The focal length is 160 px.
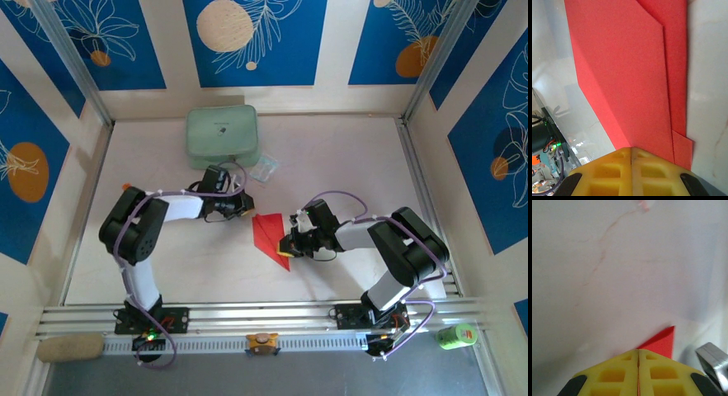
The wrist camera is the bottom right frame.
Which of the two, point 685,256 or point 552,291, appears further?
point 685,256

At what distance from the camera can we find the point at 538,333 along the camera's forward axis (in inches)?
2.99

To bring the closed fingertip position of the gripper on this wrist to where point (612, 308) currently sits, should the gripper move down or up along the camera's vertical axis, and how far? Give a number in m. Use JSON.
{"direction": "up", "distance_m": 0.028}

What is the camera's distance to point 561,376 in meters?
0.088

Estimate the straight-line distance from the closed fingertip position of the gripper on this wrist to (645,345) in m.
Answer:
0.050

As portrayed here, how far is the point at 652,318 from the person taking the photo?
14.6 cm

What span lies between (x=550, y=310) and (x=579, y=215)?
49 millimetres

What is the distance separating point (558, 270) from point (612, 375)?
5.5cm

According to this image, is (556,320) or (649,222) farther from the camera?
(649,222)

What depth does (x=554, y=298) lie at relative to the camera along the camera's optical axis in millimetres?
78

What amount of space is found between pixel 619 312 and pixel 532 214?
72 mm

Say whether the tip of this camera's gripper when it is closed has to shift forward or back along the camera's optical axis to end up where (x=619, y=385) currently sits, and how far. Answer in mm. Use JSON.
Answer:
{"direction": "back", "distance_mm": 35}

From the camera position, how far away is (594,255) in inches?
3.54

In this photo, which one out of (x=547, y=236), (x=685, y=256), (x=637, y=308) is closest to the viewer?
(x=547, y=236)

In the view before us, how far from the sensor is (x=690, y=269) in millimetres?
188

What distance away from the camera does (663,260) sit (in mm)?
141

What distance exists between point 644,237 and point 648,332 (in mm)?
81

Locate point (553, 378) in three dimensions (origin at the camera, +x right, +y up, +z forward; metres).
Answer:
(-0.040, -0.042, 0.085)

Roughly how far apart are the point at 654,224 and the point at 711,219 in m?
0.134

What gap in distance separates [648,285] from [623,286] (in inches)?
1.11

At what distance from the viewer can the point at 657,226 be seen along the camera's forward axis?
4.99 inches

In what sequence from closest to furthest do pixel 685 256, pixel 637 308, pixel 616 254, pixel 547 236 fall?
pixel 547 236 < pixel 616 254 < pixel 637 308 < pixel 685 256

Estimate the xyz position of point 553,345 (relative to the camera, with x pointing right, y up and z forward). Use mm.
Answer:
(-39, -24, 82)

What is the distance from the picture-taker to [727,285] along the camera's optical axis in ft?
1.151

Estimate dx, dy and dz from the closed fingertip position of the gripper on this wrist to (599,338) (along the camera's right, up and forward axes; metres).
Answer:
(-0.024, 0.009, 0.010)

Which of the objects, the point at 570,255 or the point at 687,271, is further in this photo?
the point at 687,271

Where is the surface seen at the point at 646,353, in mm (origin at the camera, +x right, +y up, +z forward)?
(9, -29, 83)
